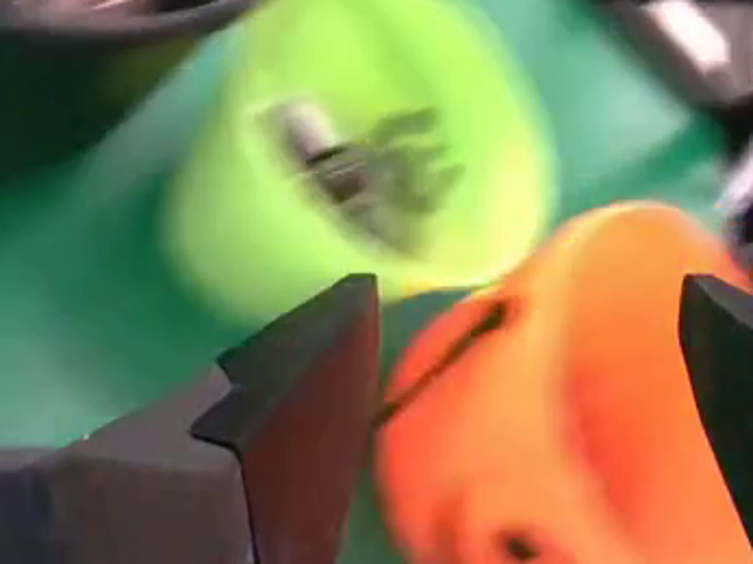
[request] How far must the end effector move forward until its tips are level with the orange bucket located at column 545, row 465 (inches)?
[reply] 3.5 inches.
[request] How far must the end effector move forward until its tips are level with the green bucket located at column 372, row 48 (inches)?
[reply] 9.8 inches.
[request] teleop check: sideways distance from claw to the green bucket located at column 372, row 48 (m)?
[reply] Left 0.061 meters.
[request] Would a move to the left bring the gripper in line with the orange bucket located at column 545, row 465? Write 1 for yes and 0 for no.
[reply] 0
